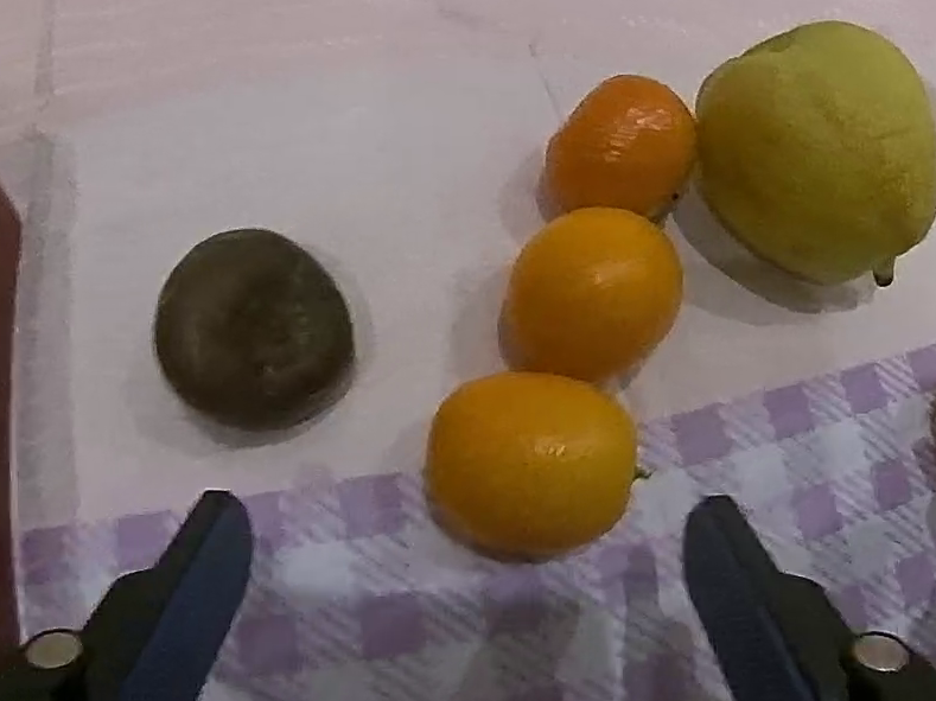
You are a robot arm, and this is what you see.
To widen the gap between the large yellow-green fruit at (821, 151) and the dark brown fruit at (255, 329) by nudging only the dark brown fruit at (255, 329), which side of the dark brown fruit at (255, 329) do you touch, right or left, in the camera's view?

right

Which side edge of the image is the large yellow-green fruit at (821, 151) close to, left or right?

right

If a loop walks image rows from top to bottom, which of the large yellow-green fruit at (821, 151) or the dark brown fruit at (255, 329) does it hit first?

the large yellow-green fruit

